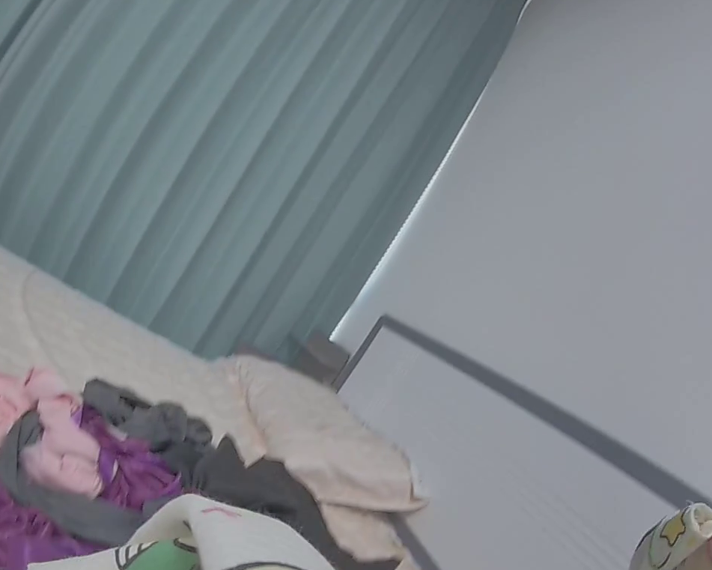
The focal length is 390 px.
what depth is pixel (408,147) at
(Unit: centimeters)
176.0 centimeters
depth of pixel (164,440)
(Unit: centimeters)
49.5 centimeters
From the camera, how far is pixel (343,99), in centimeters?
158.3 centimeters
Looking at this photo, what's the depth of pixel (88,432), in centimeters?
34.4 centimeters
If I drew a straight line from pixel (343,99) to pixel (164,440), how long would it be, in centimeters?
150.6 centimeters
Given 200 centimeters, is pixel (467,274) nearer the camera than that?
yes
